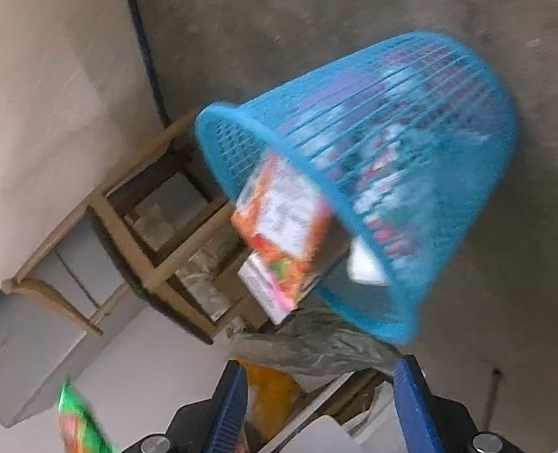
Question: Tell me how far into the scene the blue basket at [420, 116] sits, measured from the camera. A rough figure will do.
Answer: 26 cm.

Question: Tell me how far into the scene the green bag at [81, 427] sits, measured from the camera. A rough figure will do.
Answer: 28 cm.

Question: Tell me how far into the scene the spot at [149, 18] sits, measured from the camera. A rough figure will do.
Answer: 85 cm.

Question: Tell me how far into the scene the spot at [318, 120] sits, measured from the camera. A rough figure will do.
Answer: 24 cm.

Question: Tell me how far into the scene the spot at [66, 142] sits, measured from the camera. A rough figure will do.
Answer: 113 cm.

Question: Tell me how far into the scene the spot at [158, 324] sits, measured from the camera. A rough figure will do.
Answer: 234 cm.

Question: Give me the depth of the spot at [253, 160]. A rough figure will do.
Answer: 40 cm.

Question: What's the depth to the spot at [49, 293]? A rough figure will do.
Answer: 102 cm.

